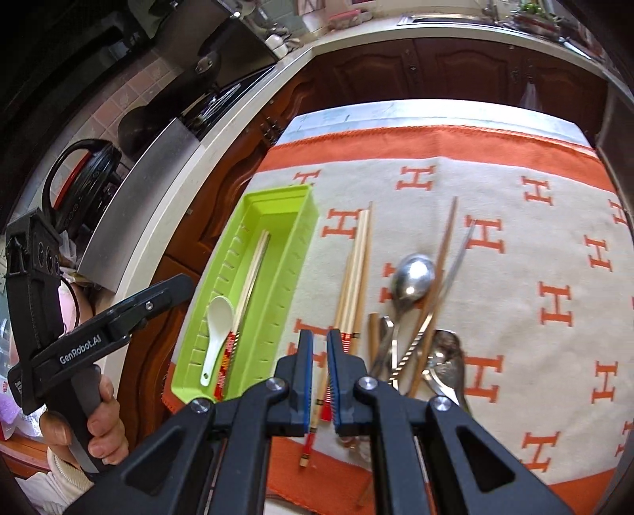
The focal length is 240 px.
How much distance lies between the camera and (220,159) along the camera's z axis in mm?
437

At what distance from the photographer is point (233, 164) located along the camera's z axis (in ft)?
1.56

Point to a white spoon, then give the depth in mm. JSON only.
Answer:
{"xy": [215, 332], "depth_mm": 290}

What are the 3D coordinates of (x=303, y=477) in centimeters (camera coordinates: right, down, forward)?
(-1.5, 21.0, 18.2)

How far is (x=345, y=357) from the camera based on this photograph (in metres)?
0.10

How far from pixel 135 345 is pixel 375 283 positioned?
41.7 cm

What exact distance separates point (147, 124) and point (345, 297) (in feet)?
3.12

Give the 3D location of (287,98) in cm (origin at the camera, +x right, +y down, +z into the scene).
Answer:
(-8.8, -50.4, 56.4)

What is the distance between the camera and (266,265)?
318 mm

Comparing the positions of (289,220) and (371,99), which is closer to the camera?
(289,220)

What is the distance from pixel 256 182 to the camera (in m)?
0.42

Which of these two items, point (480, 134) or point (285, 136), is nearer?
point (480, 134)

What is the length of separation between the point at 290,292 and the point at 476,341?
205 millimetres

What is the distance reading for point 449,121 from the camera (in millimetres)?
306

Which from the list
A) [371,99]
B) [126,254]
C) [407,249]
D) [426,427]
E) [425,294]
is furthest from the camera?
[371,99]

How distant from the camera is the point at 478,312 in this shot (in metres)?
0.19

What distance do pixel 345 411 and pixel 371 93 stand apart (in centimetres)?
95.6

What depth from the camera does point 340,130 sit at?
1.311ft
